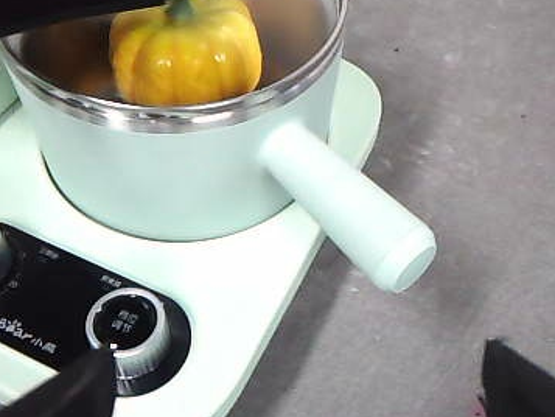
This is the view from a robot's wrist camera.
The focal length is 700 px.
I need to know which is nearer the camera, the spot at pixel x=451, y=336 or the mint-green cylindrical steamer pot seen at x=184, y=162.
The mint-green cylindrical steamer pot seen at x=184, y=162.
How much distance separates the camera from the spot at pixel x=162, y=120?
27.5 cm.
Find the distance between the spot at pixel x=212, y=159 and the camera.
29.6 cm.
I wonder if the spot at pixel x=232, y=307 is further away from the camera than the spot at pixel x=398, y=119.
No.
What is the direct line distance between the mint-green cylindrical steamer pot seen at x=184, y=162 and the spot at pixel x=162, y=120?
2.6 cm.
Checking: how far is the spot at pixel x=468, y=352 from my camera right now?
37.4 cm.
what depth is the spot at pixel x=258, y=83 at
39.2 cm.
